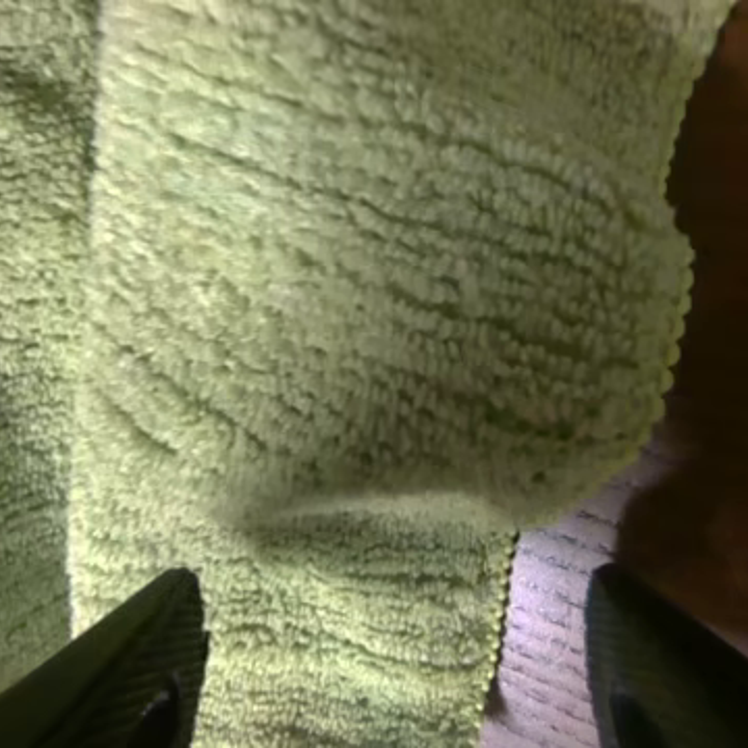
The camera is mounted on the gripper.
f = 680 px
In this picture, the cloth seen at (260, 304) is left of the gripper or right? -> Left.
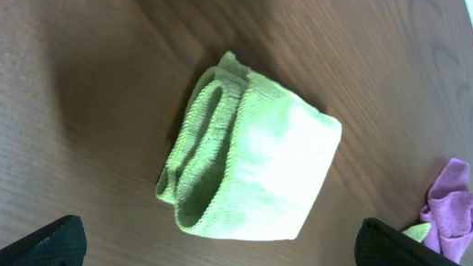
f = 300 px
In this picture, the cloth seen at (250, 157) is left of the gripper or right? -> Right.
